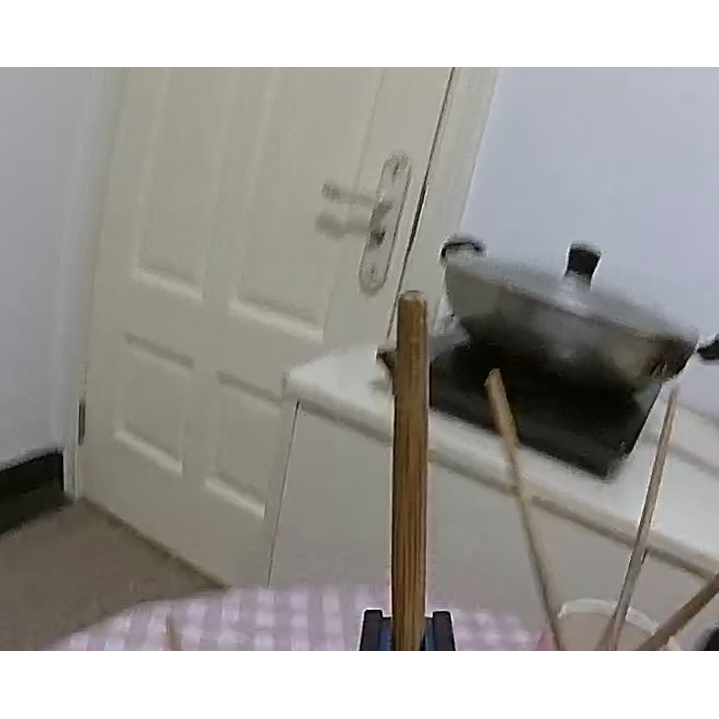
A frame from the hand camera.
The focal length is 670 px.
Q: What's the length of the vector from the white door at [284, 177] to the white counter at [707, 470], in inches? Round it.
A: around 36 inches
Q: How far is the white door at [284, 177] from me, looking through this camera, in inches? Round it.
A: around 49 inches
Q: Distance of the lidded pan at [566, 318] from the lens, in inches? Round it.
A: around 26 inches
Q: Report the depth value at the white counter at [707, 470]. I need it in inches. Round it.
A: around 28 inches
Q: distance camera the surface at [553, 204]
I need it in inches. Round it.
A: around 40 inches
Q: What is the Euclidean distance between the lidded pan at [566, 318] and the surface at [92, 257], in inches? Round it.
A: around 50 inches
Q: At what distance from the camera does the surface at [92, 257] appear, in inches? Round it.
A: around 62 inches
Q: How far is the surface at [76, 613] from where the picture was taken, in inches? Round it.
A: around 52 inches
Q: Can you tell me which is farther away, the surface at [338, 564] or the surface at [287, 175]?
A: the surface at [287, 175]
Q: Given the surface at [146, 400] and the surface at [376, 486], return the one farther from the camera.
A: the surface at [146, 400]
